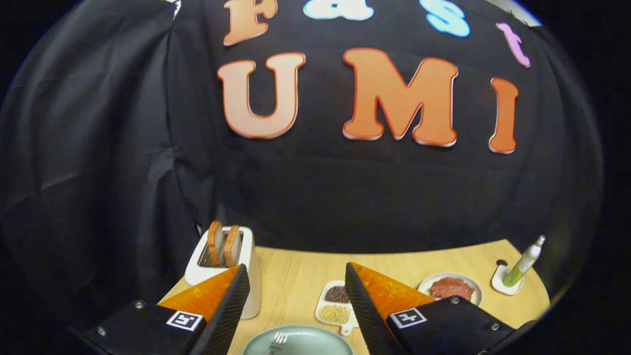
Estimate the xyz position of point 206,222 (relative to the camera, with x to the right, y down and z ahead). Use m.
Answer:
(-0.480, 0.232, 0.835)

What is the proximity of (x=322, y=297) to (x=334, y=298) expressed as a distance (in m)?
0.028

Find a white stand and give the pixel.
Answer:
[498,283]

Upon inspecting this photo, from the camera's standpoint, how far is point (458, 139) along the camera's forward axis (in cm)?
56.3

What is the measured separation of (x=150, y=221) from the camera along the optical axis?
610 millimetres

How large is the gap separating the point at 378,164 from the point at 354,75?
319 mm

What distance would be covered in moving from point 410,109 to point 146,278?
4.054 feet

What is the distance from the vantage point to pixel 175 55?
0.571 m

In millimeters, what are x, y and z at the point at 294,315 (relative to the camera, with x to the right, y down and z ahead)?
(-38, 350, 374)

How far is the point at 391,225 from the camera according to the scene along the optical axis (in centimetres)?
69.9

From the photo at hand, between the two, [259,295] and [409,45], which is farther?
[409,45]

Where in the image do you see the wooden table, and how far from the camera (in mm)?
[292, 274], 520 mm

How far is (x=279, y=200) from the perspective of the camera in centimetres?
74.7

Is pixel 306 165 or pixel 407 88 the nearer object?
pixel 407 88

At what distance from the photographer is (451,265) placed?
51.9 centimetres

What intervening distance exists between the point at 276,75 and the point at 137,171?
0.629m

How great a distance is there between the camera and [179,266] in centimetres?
72.2

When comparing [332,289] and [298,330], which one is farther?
[332,289]

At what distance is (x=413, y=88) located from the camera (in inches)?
21.05
